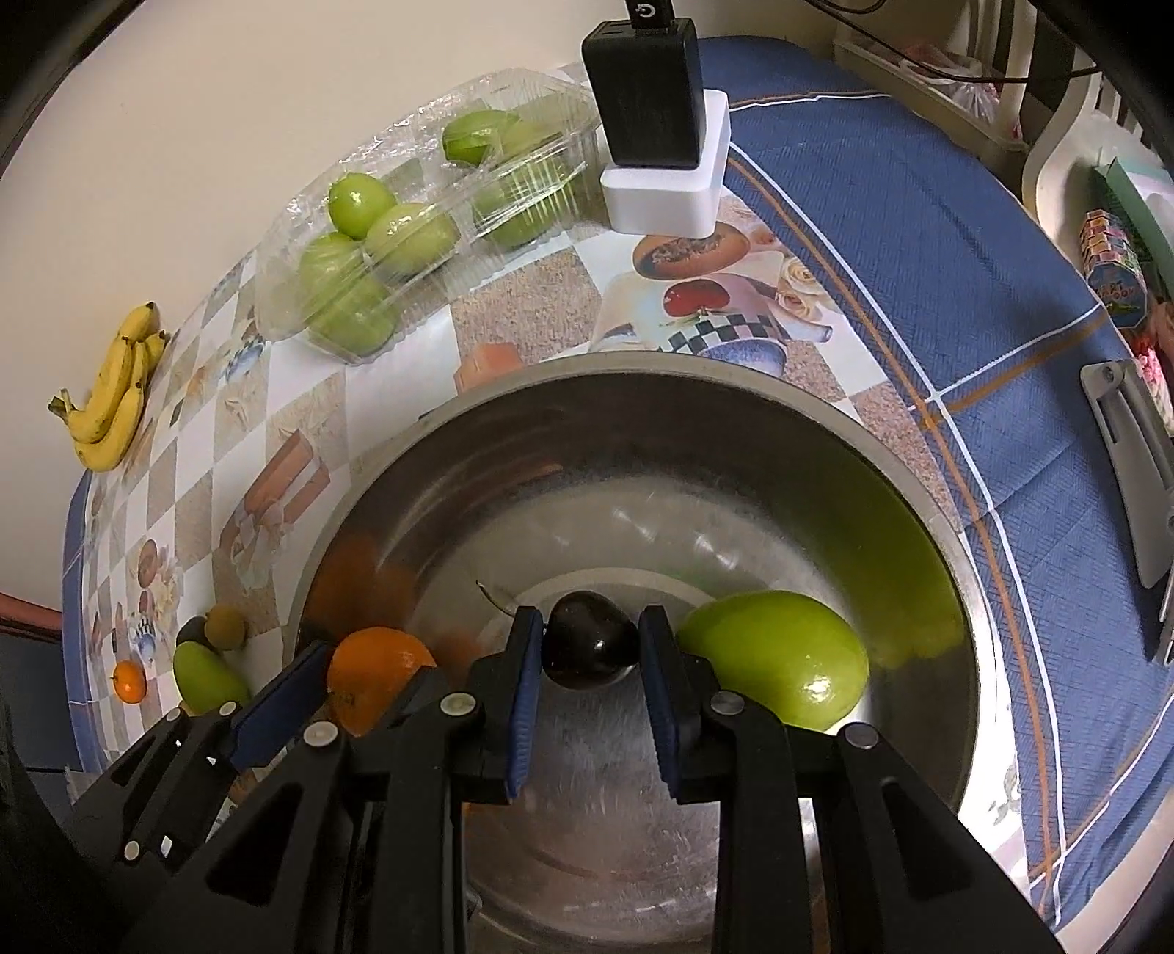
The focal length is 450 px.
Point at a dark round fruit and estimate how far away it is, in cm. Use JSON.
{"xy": [588, 643], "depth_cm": 11.5}
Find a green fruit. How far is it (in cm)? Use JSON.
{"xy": [776, 647], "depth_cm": 9.8}
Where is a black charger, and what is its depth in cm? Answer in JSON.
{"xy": [650, 120], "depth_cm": 12.7}
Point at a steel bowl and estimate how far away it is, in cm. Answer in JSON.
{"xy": [679, 481], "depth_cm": 14.6}
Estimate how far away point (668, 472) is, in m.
0.146
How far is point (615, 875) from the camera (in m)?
0.120
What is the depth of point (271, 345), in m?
0.238
